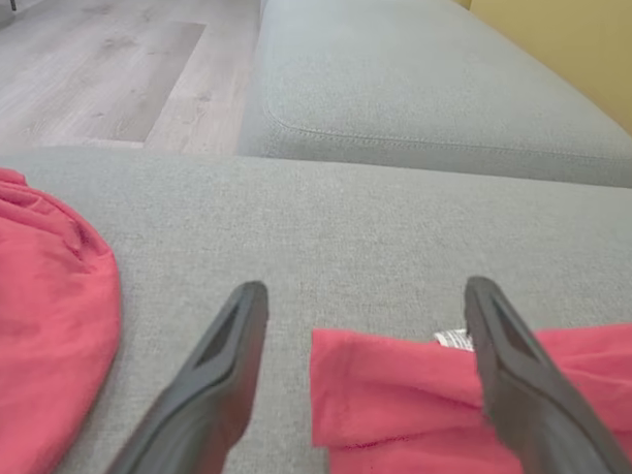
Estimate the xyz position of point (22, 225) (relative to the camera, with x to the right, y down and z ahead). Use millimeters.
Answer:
(-153, -6, 276)

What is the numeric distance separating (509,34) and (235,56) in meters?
1.078

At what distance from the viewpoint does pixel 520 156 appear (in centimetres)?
62.5

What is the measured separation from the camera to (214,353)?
8.9 cm

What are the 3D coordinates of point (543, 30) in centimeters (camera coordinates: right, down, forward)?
(49.7, -45.3, 106.7)

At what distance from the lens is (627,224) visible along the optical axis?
38.9 cm

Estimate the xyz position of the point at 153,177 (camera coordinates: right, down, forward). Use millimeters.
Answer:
(-125, -46, 404)

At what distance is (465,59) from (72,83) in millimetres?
1220

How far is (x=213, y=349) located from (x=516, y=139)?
625mm

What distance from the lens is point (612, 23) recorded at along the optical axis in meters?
0.828

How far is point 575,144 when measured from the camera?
0.645m

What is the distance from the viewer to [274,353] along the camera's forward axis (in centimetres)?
25.3

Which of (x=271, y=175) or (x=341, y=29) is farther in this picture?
(x=341, y=29)

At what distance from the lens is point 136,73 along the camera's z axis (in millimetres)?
1672

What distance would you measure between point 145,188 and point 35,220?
10.6 centimetres

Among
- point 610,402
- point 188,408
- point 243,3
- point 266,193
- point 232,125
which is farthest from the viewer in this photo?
point 243,3

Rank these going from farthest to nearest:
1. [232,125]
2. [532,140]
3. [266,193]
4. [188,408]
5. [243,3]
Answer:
1. [243,3]
2. [232,125]
3. [532,140]
4. [266,193]
5. [188,408]

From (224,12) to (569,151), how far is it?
227.7cm

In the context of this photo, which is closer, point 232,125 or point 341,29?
point 341,29

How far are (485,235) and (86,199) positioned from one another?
285 millimetres

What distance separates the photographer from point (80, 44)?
1878mm

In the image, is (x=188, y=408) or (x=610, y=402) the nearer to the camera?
(x=188, y=408)

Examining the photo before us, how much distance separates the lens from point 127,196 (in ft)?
1.227
